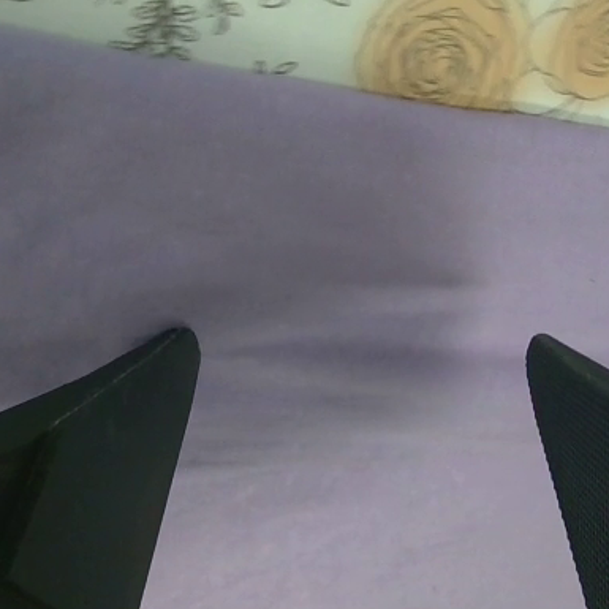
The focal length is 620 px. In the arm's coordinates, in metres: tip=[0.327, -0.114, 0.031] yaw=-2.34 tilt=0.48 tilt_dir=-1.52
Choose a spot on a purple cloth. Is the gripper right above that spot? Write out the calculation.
Purple cloth: at (366, 253)
Spot straight below the gripper: (339, 314)
Gap right in the picture ≈ 0.007 m
Gap up in the picture ≈ 0.018 m
Picture right, in the arm's axes = (cos(yaw), sin(yaw)) = (cos(-2.34), sin(-2.34)) = (-0.696, -0.718)
Picture up, in the arm's axes = (-sin(yaw), cos(yaw)) = (0.718, -0.696)
Move = gap right × picture right + gap up × picture up = 0.007 × (-0.696, -0.718) + 0.018 × (0.718, -0.696) = (0.008, -0.018) m
Goal = tip + move = (0.327, -0.114) + (0.008, -0.018) = (0.335, -0.132) m
Distance to move = √(0.008² + (-0.018)²) = 0.01970 m
Lined up (within 0.02 m)? 0.01970 < 0.02, so yes
